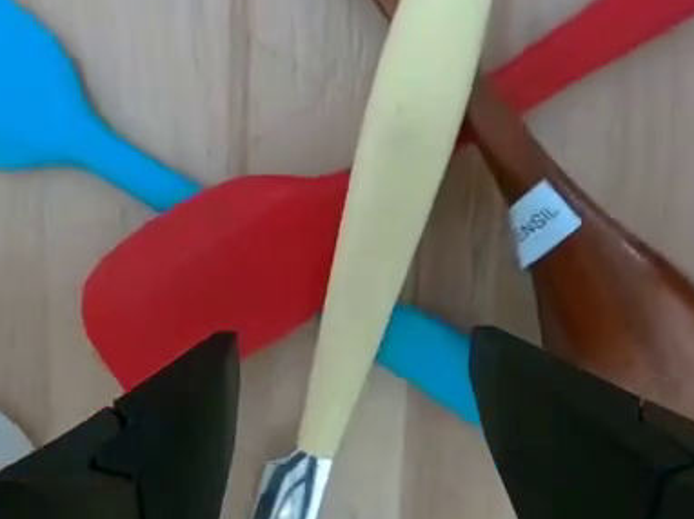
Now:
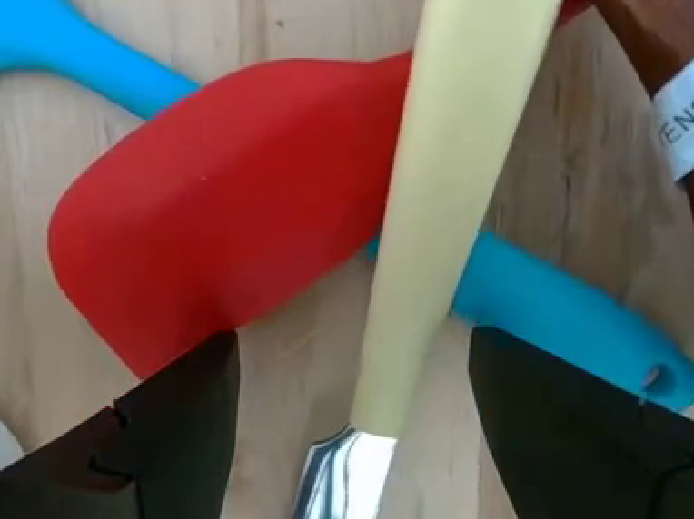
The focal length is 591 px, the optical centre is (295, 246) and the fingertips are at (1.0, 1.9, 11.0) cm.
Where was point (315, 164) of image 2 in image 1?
[274, 253]
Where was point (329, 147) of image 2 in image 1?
[285, 242]
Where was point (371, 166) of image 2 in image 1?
[318, 255]
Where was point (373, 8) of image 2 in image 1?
[328, 133]
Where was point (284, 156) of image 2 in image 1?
[252, 247]
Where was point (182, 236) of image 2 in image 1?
[173, 301]
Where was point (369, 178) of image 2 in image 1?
[317, 264]
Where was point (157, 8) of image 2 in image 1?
[165, 120]
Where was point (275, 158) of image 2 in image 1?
[245, 248]
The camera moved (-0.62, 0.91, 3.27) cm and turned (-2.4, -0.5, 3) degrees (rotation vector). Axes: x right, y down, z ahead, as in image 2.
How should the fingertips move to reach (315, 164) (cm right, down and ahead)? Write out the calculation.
Same point in image 1: (274, 253)
Lens distortion: small
Without the rotation = (274, 253) rotated by (2.4, 0.5, -3) degrees = (279, 229)
Shift in y = 229 - 164 = 65 px
Pixels from centre = 229 - 246 = -17 px
Depth = (focal length * move down - pixels from centre * move ahead) / shift = (591 * 0.91 - (-17) * 3.27) / 65 = (537.81 - (-55.59)) / 65 = 593.4 / 65 = 9.1 cm
Right of the camera = (x - centre x) * depth / focal length = (315 - 295) * 9.1 / 591 = 0.3 cm
Down from the camera = (y - centre y) * depth / focal length = (164 - 246) * 9.1 / 591 = -1.3 cm
From the fingertips = (right, down, depth) - fingertips = (0.3, -1.3, 9.1) - (1.0, 1.9, 11.0) = (-0.7, -3.2, -1.9) cm
Between the fingers? no
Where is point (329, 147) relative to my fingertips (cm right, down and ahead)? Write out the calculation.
Same point in image 1: (285, 242)
Lens distortion: small
Without the rotation = (285, 242) rotated by (2.4, 0.5, -3) degrees = (289, 218)
Shift in y = 218 - 147 = 71 px
Pixels from centre = 218 - 246 = -28 px
Depth = (focal length * move down - pixels from centre * move ahead) / shift = (591 * 0.91 - (-28) * 3.27) / 71 = (537.81 - (-91.56)) / 71 = 629.37 / 71 = 8.9 cm
Right of the camera = (x - centre x) * depth / focal length = (329 - 295) * 8.9 / 591 = 0.5 cm
Down from the camera = (y - centre y) * depth / focal length = (147 - 246) * 8.9 / 591 = -1.5 cm
From the fingertips = (right, down, depth) - fingertips = (0.5, -1.5, 8.9) - (1.0, 1.9, 11.0) = (-0.5, -3.4, -2.1) cm
Between the fingers? no
